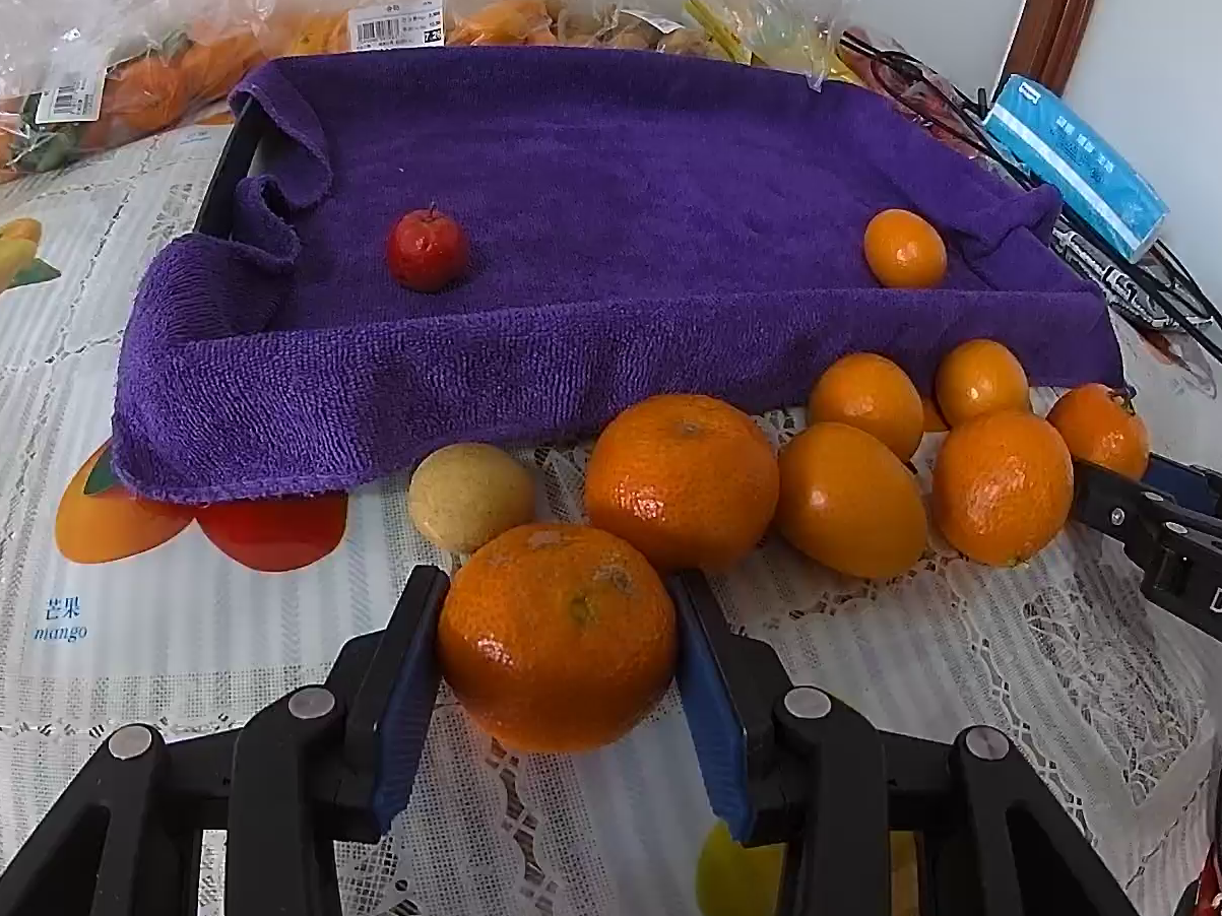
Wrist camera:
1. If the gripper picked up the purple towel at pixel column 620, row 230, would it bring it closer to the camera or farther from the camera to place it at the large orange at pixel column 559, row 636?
Closer
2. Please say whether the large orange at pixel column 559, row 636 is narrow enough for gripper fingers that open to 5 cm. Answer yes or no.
Yes
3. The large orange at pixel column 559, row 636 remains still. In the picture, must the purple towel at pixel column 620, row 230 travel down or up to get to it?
Down
